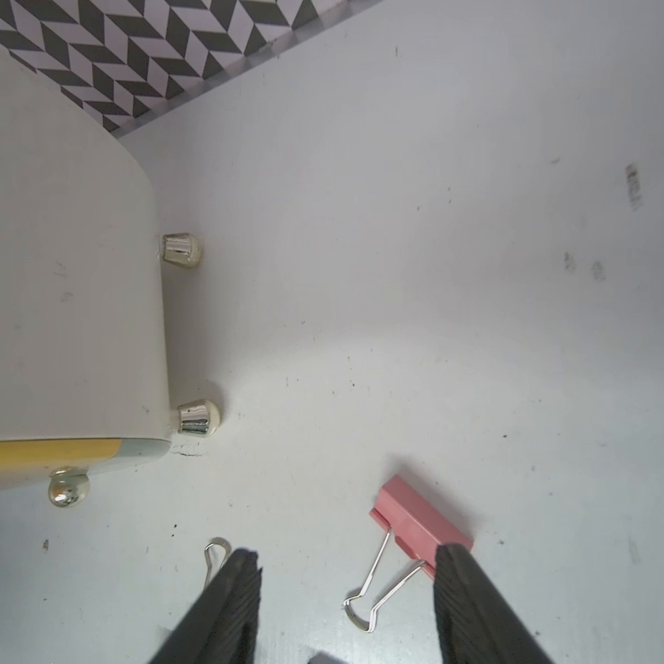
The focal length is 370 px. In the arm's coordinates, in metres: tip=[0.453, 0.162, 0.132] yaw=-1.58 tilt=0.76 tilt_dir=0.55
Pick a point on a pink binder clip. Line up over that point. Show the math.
Pink binder clip: pixel (408, 519)
Spot straight below the gripper: (425, 480)
Error right in the picture ≈ -0.007 m
Error up in the picture ≈ -0.016 m
Picture right, in the arm's axes = (cos(yaw), sin(yaw)) = (cos(-1.58), sin(-1.58)) = (-0.009, -1.000)
Picture up, in the arm's axes = (-sin(yaw), cos(yaw)) = (1.000, -0.009)
Move = error right * picture right + error up * picture up = -0.007 * (-0.009, -1.000) + (-0.016) * (1.000, -0.009) = (-0.016, 0.007) m
Goal = tip + move = (0.453, 0.162) + (-0.016, 0.007) = (0.437, 0.169) m
Distance to move = sqrt((-0.016)^2 + 0.007^2) = 0.017 m
Already lined up (within 0.02 m)? 0.017 < 0.02, so yes
